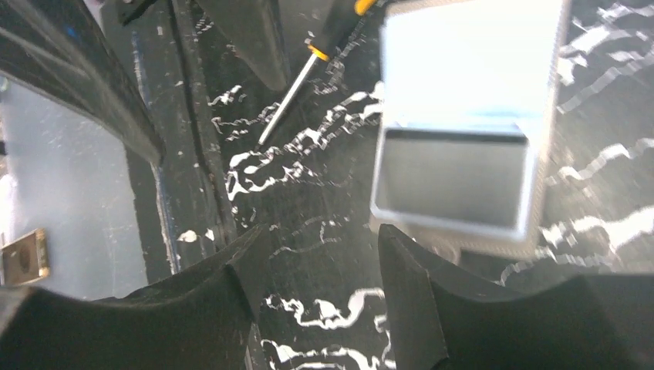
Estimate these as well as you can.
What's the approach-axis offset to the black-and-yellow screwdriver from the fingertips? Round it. 6 inches
